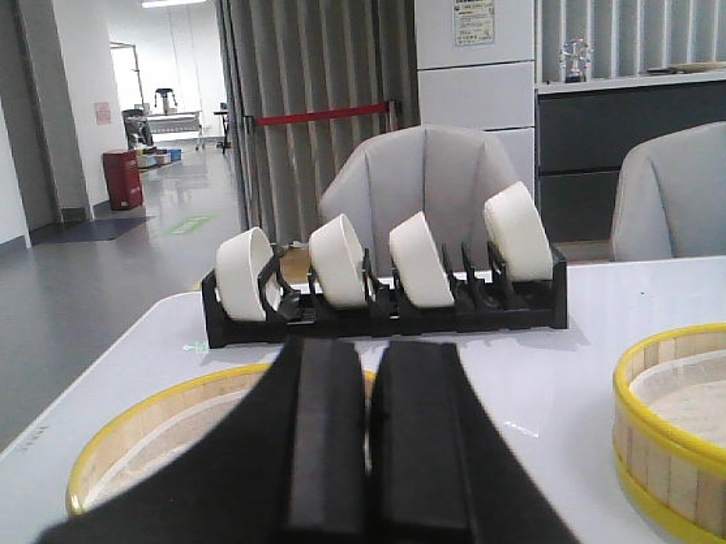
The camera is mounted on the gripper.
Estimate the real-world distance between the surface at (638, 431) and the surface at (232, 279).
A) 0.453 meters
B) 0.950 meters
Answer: A) 0.453 meters
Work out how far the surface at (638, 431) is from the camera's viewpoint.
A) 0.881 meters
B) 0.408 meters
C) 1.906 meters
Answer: B) 0.408 meters
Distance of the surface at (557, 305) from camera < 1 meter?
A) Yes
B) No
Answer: A) Yes
